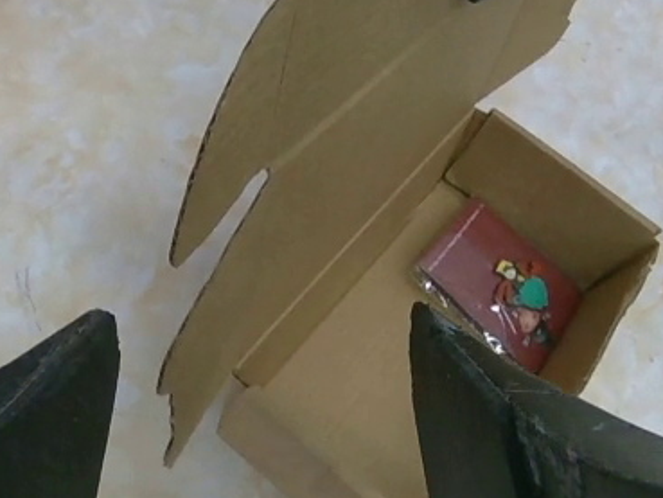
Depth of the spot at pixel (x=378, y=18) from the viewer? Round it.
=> ~15cm
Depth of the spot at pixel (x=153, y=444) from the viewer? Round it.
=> ~30cm
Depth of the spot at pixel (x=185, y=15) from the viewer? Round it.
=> ~41cm
